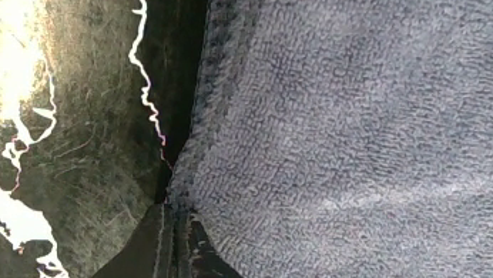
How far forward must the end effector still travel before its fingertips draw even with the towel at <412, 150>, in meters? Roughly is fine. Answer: 0.01 m.
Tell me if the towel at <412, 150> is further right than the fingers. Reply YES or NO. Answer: YES.
